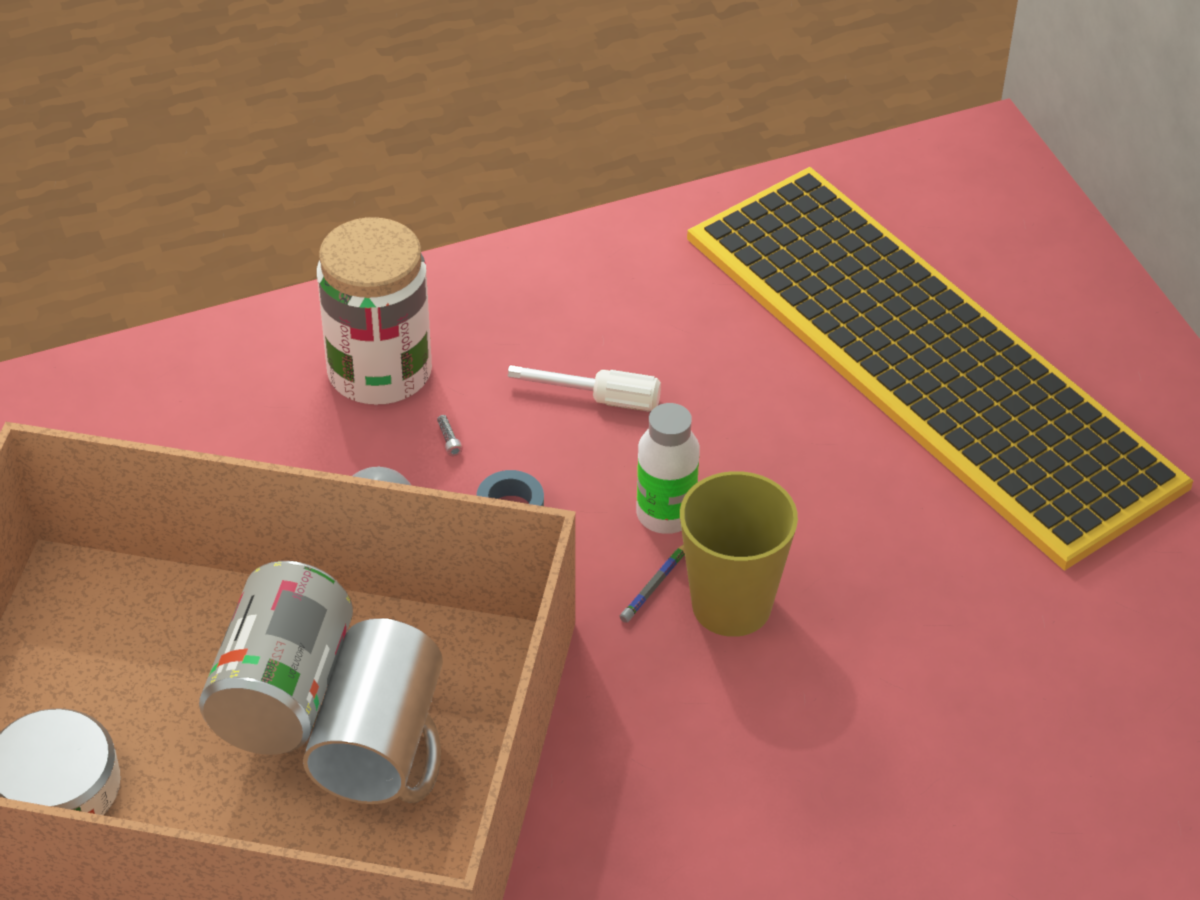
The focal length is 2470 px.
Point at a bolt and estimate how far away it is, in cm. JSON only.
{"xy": [449, 437], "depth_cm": 184.0}
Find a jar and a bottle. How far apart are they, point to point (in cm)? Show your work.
Jar: pixel (374, 310), depth ≈ 179.4 cm
Bottle: pixel (666, 467), depth ≈ 174.0 cm
Gap in the image plane ≈ 24.0 cm
Depth gap = 179.4 − 174.0 = 5.4 cm
Total distance = √(gap in the image plane² + depth gap²) = √(24.0² + 5.4²) = 24.6 cm
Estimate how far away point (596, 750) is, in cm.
166.2
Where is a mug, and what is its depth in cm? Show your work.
Pixel: (377, 716)
Opposite edges: (358, 802), (416, 629)
Size in pixels = √((416 − 358)² + (802 − 629)²) = 182 px
Actual size ≈ 11.7 cm
Distance from the camera = focal length × actual size / size in pixels = 2470 × 11.7 / 182 = 158.8 cm
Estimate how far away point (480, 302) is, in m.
1.951
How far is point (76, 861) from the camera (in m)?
1.515
